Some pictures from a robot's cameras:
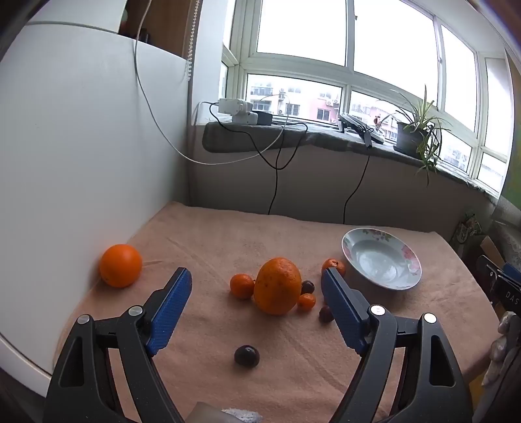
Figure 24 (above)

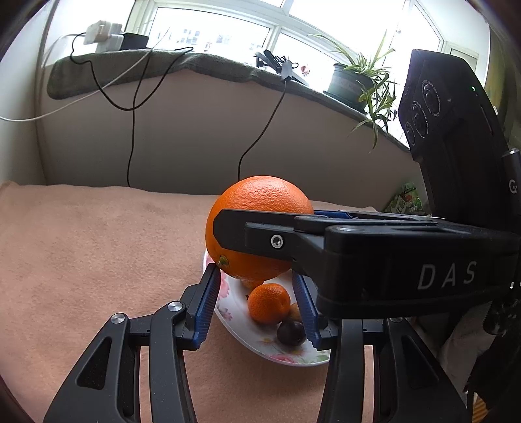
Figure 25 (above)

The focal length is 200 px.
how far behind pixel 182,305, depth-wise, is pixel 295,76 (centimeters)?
Roughly 46.5 centimeters farther from the camera.
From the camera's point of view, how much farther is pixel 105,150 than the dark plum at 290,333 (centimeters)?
That's about 16.1 centimeters.
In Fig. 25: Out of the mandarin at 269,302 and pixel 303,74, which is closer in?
It's the mandarin at 269,302.
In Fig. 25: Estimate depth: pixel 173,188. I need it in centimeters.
Roughly 40.6 centimeters from the viewpoint.
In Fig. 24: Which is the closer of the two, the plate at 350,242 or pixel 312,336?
Pixel 312,336 is closer.
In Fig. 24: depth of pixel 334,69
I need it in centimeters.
96.2 centimeters or so.
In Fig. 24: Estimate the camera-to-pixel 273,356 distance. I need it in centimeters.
Estimated at 19.2 centimeters.
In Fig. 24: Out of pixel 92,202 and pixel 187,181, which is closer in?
Pixel 92,202 sits closer.
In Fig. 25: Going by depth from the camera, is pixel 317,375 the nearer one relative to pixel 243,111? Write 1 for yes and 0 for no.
1
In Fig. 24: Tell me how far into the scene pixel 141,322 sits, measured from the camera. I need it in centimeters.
Depth: 6.5 centimeters.
